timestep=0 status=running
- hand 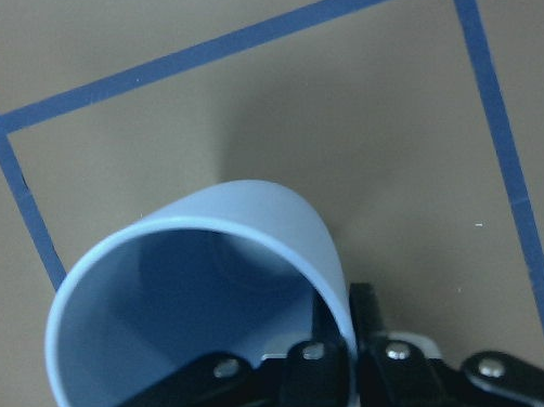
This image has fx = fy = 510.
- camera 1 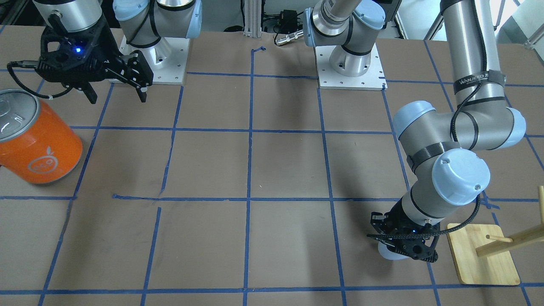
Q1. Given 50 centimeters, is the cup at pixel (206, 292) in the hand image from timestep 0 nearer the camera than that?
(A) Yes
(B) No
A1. A

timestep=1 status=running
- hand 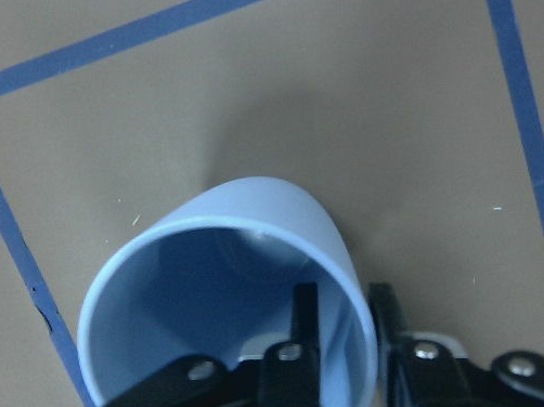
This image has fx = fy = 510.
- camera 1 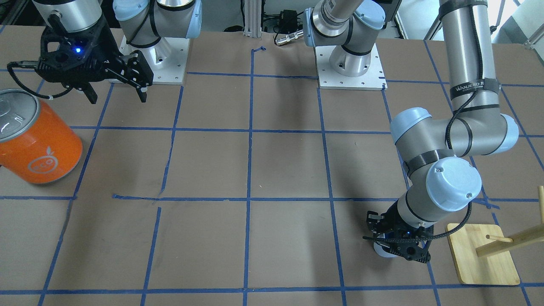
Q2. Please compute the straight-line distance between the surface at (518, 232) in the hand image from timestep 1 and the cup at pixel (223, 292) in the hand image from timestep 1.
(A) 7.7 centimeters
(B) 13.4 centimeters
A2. B

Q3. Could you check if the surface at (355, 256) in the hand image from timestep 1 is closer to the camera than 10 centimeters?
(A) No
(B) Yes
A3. A

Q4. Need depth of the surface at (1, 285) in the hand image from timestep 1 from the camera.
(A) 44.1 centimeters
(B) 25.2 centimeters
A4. B

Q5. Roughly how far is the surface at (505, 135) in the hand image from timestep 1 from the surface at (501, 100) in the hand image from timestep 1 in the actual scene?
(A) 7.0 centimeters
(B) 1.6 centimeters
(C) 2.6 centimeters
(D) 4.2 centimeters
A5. B

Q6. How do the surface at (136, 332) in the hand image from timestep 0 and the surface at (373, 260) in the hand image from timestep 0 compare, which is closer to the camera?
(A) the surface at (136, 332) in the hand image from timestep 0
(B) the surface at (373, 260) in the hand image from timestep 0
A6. A

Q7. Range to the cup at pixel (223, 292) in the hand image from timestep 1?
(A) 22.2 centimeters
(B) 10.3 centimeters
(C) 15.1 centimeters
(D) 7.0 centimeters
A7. A

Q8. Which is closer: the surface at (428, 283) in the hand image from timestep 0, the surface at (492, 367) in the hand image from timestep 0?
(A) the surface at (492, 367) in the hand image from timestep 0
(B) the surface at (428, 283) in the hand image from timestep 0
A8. A

